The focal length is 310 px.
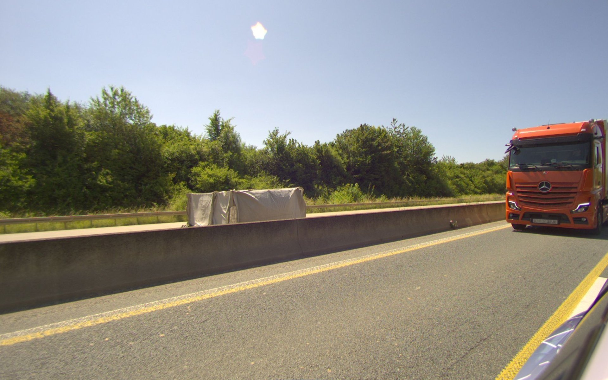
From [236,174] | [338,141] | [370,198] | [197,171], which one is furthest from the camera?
[338,141]

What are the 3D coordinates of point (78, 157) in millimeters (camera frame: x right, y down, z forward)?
(-18020, -2245, 25586)

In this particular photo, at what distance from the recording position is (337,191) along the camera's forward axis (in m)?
40.5

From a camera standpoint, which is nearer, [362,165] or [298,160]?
[298,160]

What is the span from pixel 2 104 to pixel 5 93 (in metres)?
1.45

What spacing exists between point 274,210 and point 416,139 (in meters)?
58.5

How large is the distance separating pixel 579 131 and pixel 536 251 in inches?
213

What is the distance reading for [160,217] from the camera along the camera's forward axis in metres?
22.8

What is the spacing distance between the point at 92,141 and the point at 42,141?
3280 millimetres

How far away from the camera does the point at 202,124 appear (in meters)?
36.0

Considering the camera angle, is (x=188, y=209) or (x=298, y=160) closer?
(x=188, y=209)

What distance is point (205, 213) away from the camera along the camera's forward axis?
1778 cm

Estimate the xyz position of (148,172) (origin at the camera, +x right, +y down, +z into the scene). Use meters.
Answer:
(-13.46, -1.22, 27.99)

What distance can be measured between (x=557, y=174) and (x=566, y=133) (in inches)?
52.1

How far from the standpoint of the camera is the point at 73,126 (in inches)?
978

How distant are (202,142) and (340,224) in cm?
2967

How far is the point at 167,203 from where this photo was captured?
2689cm

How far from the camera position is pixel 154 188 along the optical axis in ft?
87.1

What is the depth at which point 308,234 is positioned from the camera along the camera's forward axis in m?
7.45

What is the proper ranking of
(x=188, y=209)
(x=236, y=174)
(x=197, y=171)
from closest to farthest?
(x=188, y=209) < (x=197, y=171) < (x=236, y=174)

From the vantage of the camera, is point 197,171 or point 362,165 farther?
point 362,165

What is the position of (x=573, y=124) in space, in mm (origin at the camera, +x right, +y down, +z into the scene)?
(9053, -1961, 10383)

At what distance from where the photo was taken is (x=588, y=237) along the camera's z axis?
9.55 m
